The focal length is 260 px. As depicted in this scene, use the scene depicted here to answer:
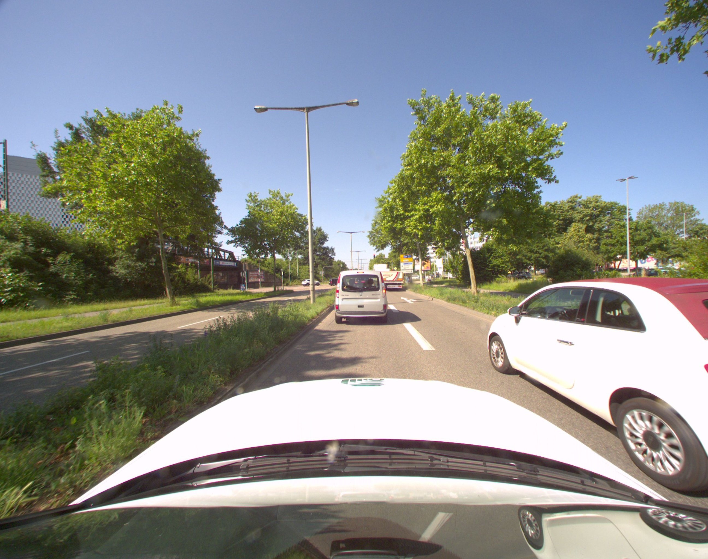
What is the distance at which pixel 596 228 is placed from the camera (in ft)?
259

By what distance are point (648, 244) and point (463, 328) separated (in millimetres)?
41956

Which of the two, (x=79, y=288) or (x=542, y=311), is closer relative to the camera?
(x=542, y=311)

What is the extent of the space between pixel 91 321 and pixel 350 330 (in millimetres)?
10534

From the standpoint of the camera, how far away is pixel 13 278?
16958 mm

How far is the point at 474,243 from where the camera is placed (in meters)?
51.2

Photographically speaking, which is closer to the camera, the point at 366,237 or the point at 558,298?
the point at 558,298

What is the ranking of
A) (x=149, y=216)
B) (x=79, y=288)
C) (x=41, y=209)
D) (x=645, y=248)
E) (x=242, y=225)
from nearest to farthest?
(x=149, y=216)
(x=79, y=288)
(x=242, y=225)
(x=645, y=248)
(x=41, y=209)

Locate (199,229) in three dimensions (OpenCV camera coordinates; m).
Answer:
(-11.23, -3.38, 18.63)

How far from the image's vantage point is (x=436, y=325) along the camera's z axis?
27.4 feet

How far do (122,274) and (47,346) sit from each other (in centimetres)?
2158

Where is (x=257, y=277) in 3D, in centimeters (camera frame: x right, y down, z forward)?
(-2506, -1, 6513)

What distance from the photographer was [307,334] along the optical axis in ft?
23.7

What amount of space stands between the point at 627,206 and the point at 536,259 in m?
38.9

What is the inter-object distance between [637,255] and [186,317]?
5159 cm

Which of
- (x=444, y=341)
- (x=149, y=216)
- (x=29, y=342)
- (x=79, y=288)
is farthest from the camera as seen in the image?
(x=79, y=288)

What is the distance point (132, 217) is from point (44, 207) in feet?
284

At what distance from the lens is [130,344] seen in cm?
692

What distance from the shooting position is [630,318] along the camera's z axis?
2.24 metres

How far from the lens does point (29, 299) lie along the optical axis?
1682 cm

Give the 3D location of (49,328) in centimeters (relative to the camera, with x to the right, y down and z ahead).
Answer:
(-1021, 163, 873)

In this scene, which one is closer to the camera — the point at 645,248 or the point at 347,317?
the point at 347,317

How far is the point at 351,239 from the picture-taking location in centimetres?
5042
